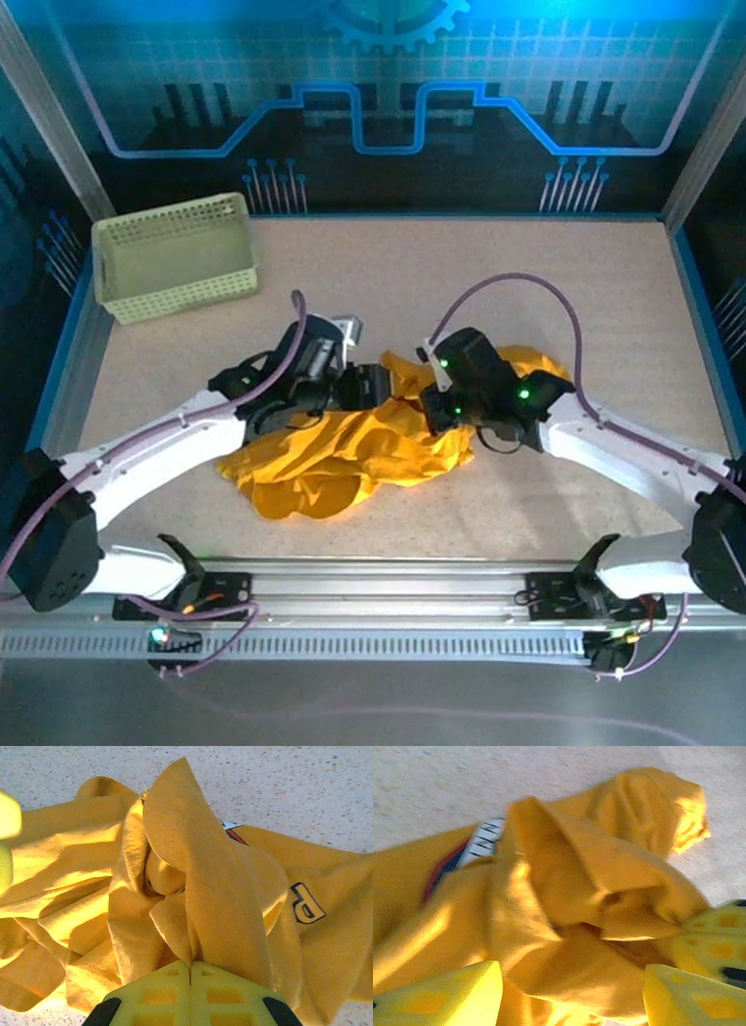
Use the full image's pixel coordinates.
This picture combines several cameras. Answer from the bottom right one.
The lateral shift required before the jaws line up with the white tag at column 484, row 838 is 7.3 centimeters left.
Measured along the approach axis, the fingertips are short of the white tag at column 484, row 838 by 14.6 centimeters.
